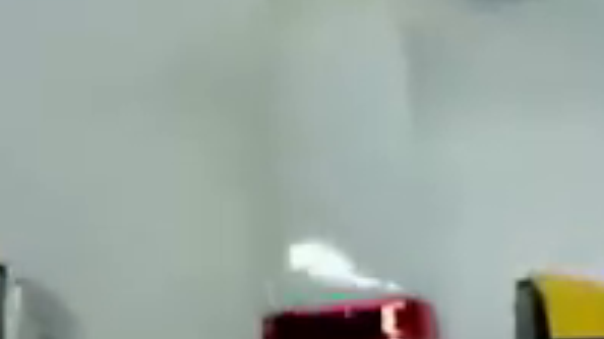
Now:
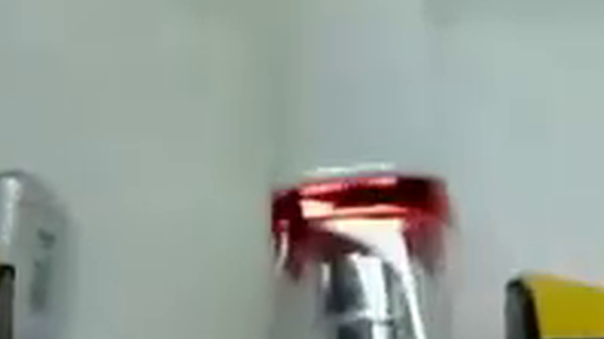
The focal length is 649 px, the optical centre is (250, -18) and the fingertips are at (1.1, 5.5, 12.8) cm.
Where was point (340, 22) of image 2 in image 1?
[329, 137]
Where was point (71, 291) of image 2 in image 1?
out of view
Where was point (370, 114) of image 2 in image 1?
[357, 228]
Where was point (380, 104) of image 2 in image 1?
[367, 217]
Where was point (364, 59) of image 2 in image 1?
[353, 176]
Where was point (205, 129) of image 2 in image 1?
[197, 229]
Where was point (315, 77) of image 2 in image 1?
[305, 196]
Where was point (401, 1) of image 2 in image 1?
[386, 108]
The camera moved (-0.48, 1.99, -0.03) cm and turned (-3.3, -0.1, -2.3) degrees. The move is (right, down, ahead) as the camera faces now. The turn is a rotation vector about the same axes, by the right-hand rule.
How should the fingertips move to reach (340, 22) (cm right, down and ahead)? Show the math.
Same point in image 1: (329, 137)
Lens distortion: small
Without the rotation = (329, 137) rotated by (3.3, 0.1, 2.3) degrees = (324, 101)
Parallax in y = 101 - 22 = 79 px
Pixels from centre = 101 - (-18) = 119 px
Depth = (focal length × move down - pixels from centre × move ahead) / parallax = (649 × 1.99 - 119 × (-0.03)) / 79 = (1291.51 - (-3.57)) / 79 = 1295.08 / 79 = 16.4 cm
Right of the camera = (x - centre x) × depth / focal length = (340 - 250) × 16.4 / 649 = 2.3 cm
Down from the camera = (y - centre y) × depth / focal length = (22 - (-18)) × 16.4 / 649 = 1.0 cm
Offset = (right, down, depth) - fingertips = (2.3, 1.0, 16.4) - (1.1, 5.5, 12.8) = (1.2, -4.5, 3.6) cm
Between the fingers? no
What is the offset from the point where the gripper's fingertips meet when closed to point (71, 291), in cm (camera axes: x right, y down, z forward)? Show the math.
Same point in image 1: out of view, so can't triangulate
Depth by eye ≈ 16.5 cm
Right of the camera ≈ -5.1 cm
Down from the camera ≈ 8.8 cm
Offset = (right, down, depth) - fingertips = (-5.1, 8.8, 16.5) - (1.1, 5.5, 12.8) = (-6.2, 3.3, 3.7) cm
Between the fingers? no
